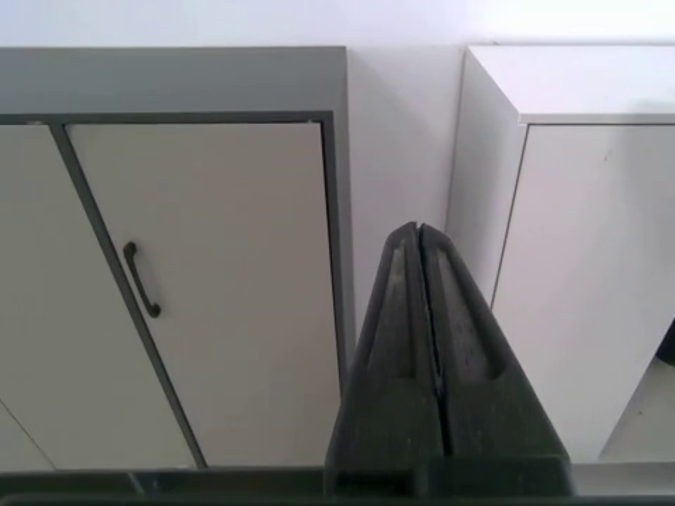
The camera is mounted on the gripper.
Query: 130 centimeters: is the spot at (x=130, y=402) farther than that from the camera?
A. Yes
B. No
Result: B.
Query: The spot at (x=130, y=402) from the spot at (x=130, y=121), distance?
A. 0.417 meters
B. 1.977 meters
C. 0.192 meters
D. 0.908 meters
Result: A.
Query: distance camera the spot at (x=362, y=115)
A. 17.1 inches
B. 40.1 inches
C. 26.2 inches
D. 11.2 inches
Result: C.
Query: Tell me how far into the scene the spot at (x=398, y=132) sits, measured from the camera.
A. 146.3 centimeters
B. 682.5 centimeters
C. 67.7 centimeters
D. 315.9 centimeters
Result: C.
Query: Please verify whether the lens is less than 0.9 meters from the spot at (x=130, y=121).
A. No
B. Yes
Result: B.
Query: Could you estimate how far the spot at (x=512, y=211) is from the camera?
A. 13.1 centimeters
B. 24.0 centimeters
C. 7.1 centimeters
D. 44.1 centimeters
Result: D.
